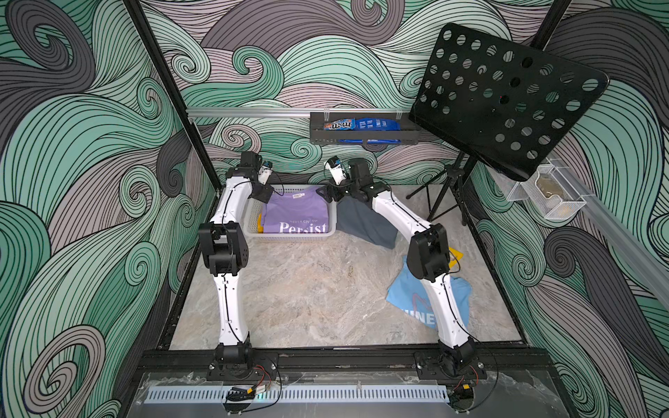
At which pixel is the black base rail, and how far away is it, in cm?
(258, 364), 74.0 cm
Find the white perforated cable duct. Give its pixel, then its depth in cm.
(150, 394), 70.2 cm
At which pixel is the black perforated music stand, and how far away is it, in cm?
(490, 97), 66.0 cm
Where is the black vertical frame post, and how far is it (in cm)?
(150, 33), 76.6 cm
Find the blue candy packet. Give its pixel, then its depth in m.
(371, 124), 0.937 m
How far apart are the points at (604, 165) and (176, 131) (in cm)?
129.7
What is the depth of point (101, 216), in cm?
63.3
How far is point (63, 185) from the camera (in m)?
0.54
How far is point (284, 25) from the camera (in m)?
0.78
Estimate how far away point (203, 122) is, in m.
1.02
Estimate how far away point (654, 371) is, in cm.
52.7
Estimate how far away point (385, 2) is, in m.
0.73
